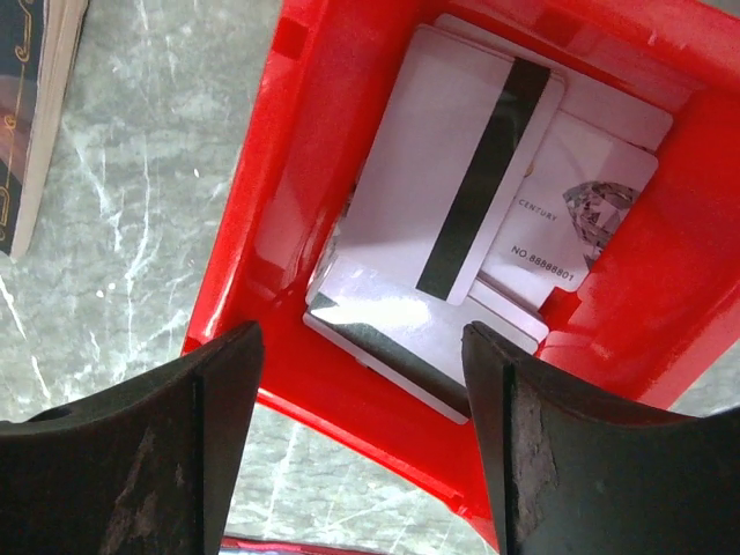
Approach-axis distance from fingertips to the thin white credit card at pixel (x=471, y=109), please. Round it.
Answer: 6 centimetres
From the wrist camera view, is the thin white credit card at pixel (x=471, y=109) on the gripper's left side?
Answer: nope
